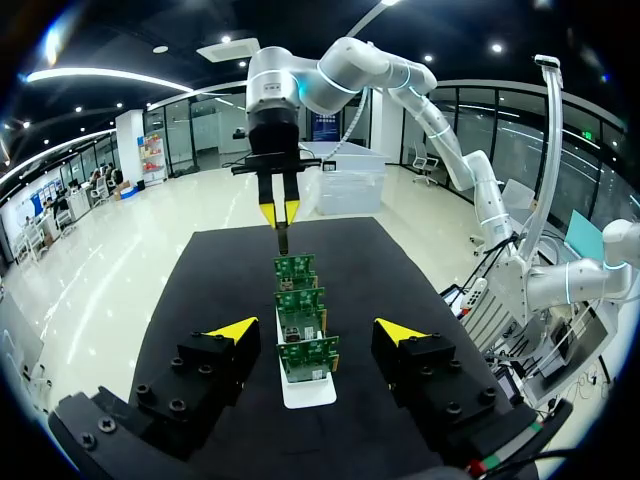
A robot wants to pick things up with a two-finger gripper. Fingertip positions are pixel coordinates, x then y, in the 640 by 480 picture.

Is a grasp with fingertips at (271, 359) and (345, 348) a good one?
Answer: Yes

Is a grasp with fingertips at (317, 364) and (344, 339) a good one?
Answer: No

